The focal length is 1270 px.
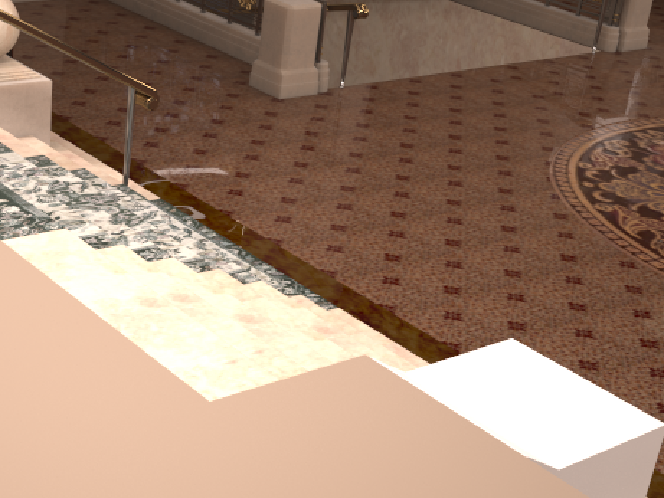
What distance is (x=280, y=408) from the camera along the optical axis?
453 centimetres

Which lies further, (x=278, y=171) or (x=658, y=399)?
(x=278, y=171)

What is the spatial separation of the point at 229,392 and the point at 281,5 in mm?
7033

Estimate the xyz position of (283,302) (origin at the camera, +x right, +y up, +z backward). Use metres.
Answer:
(-0.25, -0.28, -6.52)

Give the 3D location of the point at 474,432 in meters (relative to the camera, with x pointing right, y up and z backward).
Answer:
(0.51, -0.66, -4.56)

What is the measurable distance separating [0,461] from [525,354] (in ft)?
8.03

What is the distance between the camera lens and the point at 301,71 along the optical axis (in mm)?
11374

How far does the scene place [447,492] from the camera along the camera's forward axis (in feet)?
13.7

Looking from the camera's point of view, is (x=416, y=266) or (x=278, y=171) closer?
(x=416, y=266)

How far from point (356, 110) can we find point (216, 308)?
6.00 meters

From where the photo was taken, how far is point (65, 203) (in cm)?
670

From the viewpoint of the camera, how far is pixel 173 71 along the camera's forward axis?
38.5 ft

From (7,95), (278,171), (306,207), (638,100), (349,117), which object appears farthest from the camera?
(638,100)

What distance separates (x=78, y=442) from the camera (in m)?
4.15

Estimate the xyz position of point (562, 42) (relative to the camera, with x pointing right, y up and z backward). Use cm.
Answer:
(257, 230, -1473)

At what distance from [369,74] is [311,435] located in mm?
13093

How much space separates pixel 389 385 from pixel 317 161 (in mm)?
5268

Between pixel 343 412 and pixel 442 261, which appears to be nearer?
pixel 343 412

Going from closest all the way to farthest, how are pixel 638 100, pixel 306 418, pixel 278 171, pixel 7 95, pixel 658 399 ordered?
pixel 306 418 → pixel 658 399 → pixel 7 95 → pixel 278 171 → pixel 638 100

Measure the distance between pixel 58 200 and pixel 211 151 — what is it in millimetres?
3506

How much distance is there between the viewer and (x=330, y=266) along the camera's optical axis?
320 inches

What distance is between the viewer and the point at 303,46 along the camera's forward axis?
1129cm

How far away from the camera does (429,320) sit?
7.60 metres
